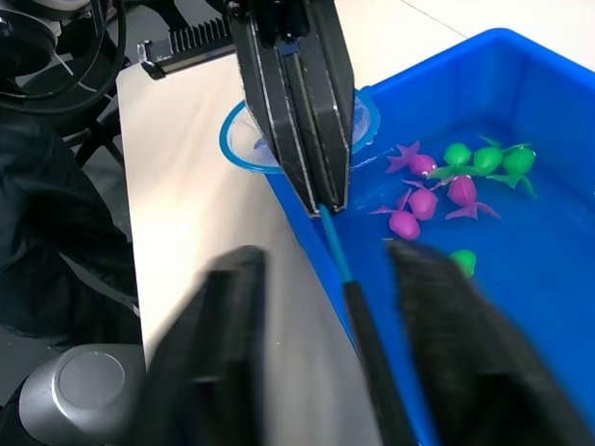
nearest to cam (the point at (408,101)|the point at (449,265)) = the point at (449,265)
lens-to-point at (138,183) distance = 16 in
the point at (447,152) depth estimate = 11 in
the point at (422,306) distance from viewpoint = 3 in
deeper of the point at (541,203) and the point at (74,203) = the point at (74,203)
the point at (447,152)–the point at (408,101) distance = 2 in
